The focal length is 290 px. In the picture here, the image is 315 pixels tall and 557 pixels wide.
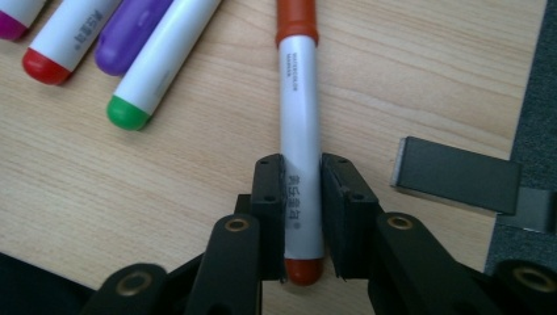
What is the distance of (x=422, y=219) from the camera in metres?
0.112

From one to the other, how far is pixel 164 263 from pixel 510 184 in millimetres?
136

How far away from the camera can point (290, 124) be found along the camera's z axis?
9.1 centimetres

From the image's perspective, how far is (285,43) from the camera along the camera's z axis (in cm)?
9.7

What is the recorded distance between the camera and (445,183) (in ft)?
0.356

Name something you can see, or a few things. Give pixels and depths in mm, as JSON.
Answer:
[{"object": "red marker", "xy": [300, 131], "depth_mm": 90}]

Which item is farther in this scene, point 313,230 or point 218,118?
point 218,118

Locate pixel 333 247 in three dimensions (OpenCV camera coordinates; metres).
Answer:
(0.015, 0.025, 0.080)

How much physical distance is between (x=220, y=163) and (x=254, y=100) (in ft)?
0.099

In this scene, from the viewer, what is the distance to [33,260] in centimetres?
11.1

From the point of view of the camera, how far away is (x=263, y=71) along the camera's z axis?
0.123 metres

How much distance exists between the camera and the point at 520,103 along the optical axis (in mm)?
118

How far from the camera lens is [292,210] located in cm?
8.8

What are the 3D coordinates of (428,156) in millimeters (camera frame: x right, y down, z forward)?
(59, 0, 110)

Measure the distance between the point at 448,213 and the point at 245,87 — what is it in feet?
0.318

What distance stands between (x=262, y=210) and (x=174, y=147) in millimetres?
65
